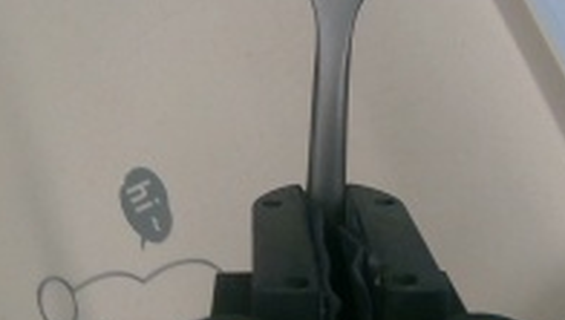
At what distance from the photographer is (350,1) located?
0.096 m

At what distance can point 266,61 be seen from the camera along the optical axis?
0.907 ft

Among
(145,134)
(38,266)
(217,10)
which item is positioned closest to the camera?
(38,266)

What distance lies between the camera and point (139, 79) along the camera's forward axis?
270mm

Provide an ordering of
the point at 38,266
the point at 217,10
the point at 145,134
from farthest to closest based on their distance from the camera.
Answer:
the point at 217,10 > the point at 145,134 > the point at 38,266

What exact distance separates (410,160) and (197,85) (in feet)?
0.315

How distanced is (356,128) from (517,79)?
0.076 m

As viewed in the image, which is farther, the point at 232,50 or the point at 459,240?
the point at 232,50

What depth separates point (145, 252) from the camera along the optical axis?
0.245 m

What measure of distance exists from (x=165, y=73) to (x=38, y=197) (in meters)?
0.074

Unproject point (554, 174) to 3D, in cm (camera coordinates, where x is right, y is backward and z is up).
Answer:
(11.4, -26.4, -0.6)

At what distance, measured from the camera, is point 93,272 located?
241 millimetres

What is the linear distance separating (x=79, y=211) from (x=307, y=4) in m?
0.135

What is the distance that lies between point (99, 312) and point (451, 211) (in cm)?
14.5

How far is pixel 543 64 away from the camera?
274 mm

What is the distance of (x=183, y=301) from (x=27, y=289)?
60 millimetres

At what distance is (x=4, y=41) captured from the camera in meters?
0.273

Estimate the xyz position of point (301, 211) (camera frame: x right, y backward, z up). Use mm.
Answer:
(3, -96, -8)

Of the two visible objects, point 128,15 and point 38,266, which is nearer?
point 38,266

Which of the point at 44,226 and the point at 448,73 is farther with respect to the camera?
the point at 448,73

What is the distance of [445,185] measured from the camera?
261mm

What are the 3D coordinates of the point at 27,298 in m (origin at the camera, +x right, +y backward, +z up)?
(-0.098, -0.236, -0.053)

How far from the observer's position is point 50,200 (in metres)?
0.250
